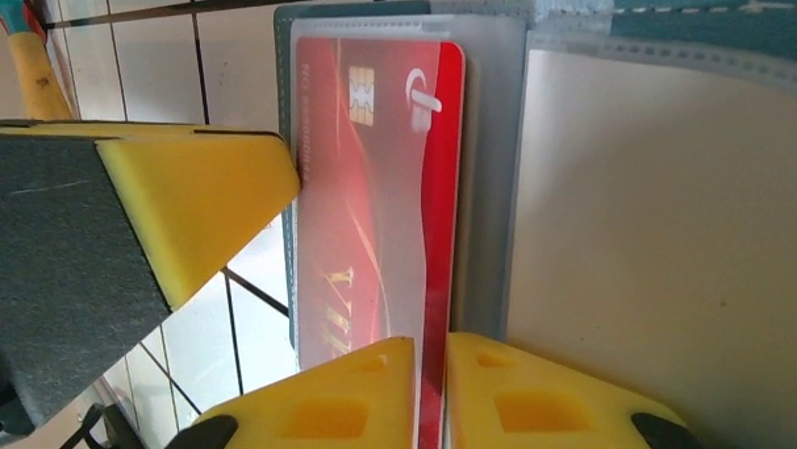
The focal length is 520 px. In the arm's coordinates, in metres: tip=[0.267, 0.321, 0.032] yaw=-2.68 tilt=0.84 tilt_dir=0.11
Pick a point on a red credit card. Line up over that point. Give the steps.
Red credit card: pixel (378, 102)
Going straight down, the gripper lands at: (492, 328)
Gap right in the image: about -0.019 m
Gap up in the image: about 0.045 m
Image right, in the arm's axes = (cos(yaw), sin(yaw)) = (cos(-2.68), sin(-2.68)) = (-0.895, -0.445)
Image up, in the arm's axes = (-sin(yaw), cos(yaw)) = (0.445, -0.895)
Move = gap right * image right + gap up * image up = -0.019 * (-0.895, -0.445) + 0.045 * (0.445, -0.895) = (0.037, -0.032) m
New position = tip + move = (0.267, 0.321) + (0.037, -0.032) = (0.304, 0.289) m
Length of the move = sqrt(0.037^2 + (-0.032)^2) = 0.049 m
Lined up before the move (within 0.02 m)? 0.049 >= 0.02, so no
